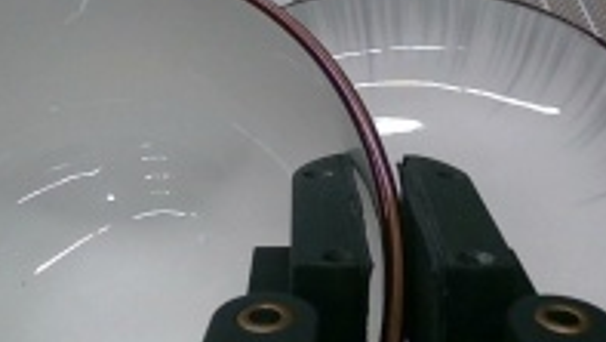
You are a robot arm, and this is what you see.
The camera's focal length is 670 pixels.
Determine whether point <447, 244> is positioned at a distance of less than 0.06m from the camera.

no

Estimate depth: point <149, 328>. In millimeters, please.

175mm

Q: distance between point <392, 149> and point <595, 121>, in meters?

0.065m

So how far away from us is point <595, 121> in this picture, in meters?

0.201m

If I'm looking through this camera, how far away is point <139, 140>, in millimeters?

173mm

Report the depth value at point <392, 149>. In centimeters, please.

23.0cm

